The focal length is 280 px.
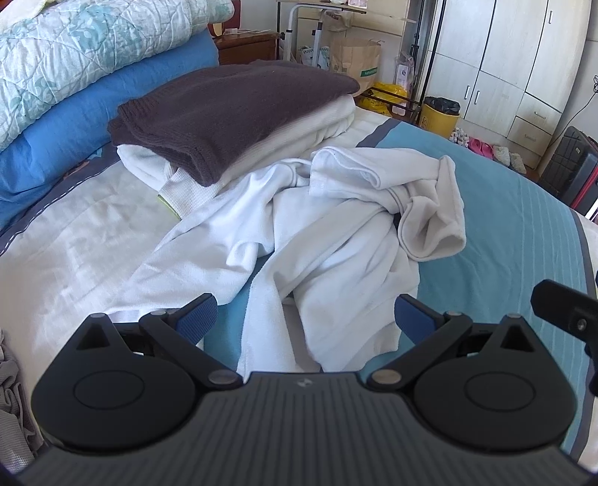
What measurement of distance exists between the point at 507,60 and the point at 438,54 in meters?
0.468

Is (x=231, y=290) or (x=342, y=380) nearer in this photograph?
(x=342, y=380)

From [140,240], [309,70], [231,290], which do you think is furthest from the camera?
[309,70]

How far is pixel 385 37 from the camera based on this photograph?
1.446 m

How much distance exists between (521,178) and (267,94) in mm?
575

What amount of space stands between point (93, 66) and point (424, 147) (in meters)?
0.646

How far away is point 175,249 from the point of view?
264mm

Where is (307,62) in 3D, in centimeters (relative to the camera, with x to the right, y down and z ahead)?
(2.9, -99.6, 144.4)

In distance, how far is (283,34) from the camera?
3.533 feet

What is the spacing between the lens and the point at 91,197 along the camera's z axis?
13.66 inches

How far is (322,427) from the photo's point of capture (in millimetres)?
44

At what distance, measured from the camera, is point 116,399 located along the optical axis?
43mm

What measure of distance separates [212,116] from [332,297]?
21.8 cm

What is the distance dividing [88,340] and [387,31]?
6.529ft

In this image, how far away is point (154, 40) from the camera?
0.367 meters

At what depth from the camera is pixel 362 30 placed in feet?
4.846

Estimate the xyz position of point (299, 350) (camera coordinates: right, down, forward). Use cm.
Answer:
(-0.2, 9.9, 21.8)

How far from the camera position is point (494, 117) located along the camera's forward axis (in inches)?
55.08

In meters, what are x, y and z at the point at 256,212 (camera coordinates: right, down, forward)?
(-0.048, -0.019, 0.291)

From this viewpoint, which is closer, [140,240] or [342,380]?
[342,380]

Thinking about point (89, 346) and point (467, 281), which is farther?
point (467, 281)

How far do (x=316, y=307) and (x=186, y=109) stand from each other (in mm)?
257

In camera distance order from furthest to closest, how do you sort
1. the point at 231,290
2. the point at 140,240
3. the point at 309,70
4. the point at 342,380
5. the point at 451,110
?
the point at 451,110, the point at 309,70, the point at 140,240, the point at 231,290, the point at 342,380
